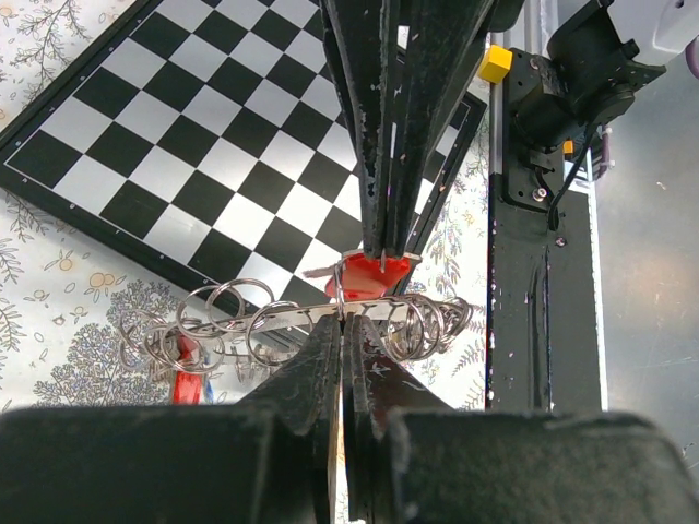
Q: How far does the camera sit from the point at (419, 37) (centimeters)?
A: Approximately 10.1 centimeters.
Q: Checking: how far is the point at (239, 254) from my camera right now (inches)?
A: Somewhere near 14.2 inches.
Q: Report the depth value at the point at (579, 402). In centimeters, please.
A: Maybe 43.0 centimeters.
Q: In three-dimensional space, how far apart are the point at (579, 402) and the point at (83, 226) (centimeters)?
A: approx 44.2 centimeters
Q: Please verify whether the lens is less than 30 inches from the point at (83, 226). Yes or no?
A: yes
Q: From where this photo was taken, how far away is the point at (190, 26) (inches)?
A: Roughly 16.1 inches.
